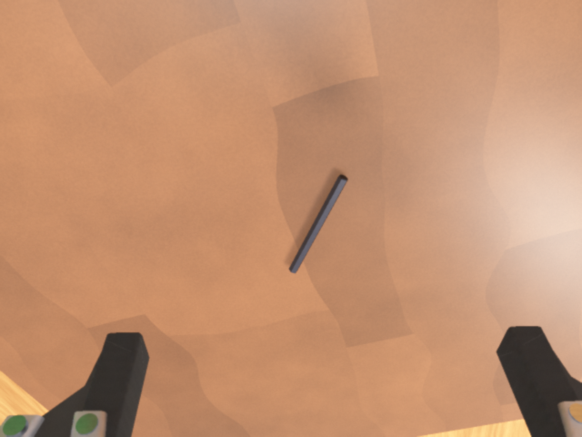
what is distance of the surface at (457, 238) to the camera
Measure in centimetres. 17.7 centimetres
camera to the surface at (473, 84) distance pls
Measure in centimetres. 13.9 centimetres
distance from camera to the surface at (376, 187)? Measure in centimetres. 16.1 centimetres
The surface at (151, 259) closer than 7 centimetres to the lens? no
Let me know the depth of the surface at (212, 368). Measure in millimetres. 225 millimetres
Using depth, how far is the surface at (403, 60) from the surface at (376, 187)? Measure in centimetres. 4.4 centimetres
